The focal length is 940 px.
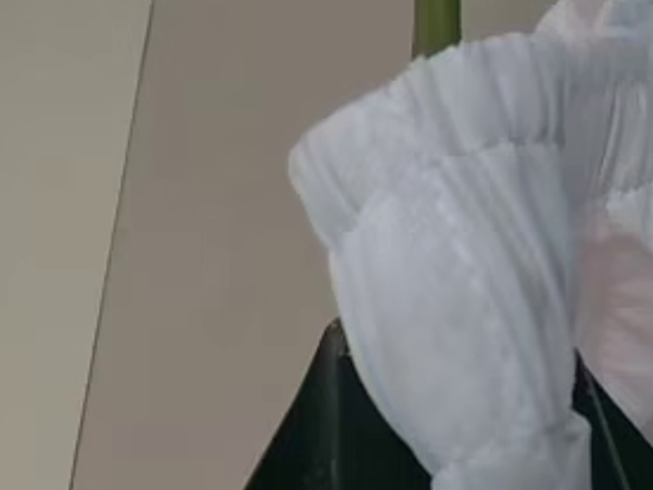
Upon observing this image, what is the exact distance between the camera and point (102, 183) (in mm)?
425

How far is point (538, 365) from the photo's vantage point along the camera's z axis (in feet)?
0.204

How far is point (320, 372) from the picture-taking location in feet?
0.229

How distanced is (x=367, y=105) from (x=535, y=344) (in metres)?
0.021

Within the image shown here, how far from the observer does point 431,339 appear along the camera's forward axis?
6.3 centimetres

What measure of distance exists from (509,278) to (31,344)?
1.137ft

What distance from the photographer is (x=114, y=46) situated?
49.7 cm

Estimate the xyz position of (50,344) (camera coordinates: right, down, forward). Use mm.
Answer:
(-111, 40, 374)

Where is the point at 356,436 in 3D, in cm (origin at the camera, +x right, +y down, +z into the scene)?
(0.2, 1.3, 6.3)

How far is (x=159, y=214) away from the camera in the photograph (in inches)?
15.33

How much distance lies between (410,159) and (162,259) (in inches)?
12.32

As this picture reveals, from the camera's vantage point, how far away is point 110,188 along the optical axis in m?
0.421

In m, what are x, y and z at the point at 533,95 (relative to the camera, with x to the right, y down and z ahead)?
(0.015, -0.011, 0.068)

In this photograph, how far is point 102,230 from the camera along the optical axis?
403mm

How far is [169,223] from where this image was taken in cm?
38.3
